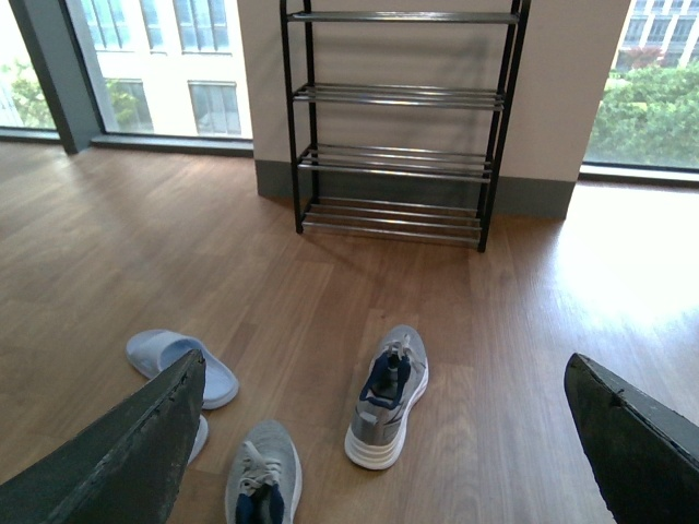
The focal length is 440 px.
larger camera distance the spot at pixel (524,374) or the spot at pixel (468,123): spot at pixel (468,123)
the spot at pixel (613,252) depth (from camera) (centimeters): 112.4
the spot at pixel (394,263) depth (centimeters): 105.9
direct distance the spot at pixel (613,252)–the spot at pixel (524,374) (centimeters): 57.2
